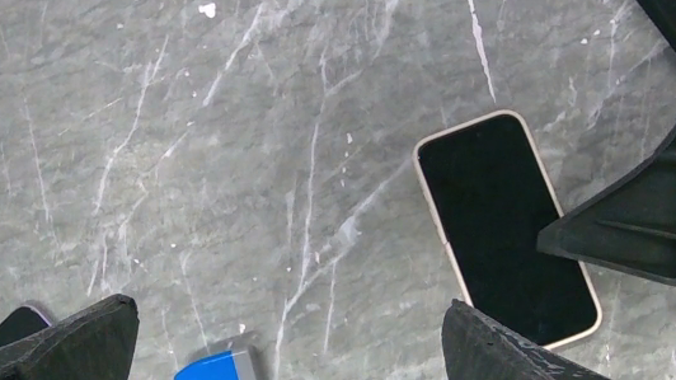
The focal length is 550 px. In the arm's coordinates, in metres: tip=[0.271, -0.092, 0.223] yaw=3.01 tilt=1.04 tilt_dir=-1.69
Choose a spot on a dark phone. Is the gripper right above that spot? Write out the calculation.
Dark phone: pixel (492, 201)
Where the gripper would land: (307, 319)
Error right in the picture ≈ 0.118 m
Error up in the picture ≈ 0.076 m
Picture right, in the arm's axes = (cos(yaw), sin(yaw)) = (cos(3.01), sin(3.01)) = (-0.991, 0.131)
Picture up, in the arm's axes = (-sin(yaw), cos(yaw)) = (-0.131, -0.991)
Move = error right × picture right + error up × picture up = 0.118 × (-0.991, 0.131) + 0.076 × (-0.131, -0.991) = (-0.127, -0.060) m
Goal = tip + move = (0.271, -0.092) + (-0.127, -0.060) = (0.144, -0.152) m
Length of the move = √((-0.127)² + (-0.060)²) = 0.140 m
Lined up (within 0.02 m)? 0.140 ≥ 0.02, so no
